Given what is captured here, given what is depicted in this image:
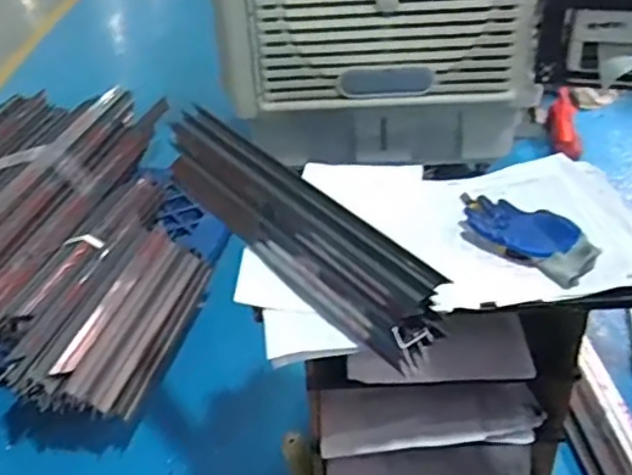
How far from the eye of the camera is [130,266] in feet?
6.213

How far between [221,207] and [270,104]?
117.7cm

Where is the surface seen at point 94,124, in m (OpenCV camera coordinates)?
(-0.758, -0.386, 2.283)

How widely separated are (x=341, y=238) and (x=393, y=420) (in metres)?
0.488

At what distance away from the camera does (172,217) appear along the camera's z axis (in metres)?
2.227

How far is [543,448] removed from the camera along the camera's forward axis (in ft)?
4.373

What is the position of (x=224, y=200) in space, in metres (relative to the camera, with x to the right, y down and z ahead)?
(-0.144, -0.060, 1.068)

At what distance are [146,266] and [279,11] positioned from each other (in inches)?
33.09

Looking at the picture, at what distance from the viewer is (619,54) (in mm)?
1208

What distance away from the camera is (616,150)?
8.819ft

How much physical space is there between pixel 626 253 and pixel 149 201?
1.513 metres

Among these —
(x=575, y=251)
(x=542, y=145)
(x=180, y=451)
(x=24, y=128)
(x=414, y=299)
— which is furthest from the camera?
(x=542, y=145)

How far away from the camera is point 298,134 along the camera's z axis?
2322 millimetres

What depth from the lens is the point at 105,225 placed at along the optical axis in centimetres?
197.9

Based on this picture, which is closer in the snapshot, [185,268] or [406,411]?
[406,411]

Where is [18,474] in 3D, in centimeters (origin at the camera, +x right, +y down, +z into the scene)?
(-73.4, 58.0, 171.4)

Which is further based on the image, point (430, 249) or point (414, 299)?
point (430, 249)

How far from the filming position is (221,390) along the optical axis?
6.193 ft

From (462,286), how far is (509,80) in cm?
115.9

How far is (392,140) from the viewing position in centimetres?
236.5

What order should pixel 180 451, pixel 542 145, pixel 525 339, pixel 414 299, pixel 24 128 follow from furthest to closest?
pixel 542 145, pixel 24 128, pixel 180 451, pixel 525 339, pixel 414 299

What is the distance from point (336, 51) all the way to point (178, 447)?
1.226m

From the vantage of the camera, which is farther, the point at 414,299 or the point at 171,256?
the point at 171,256
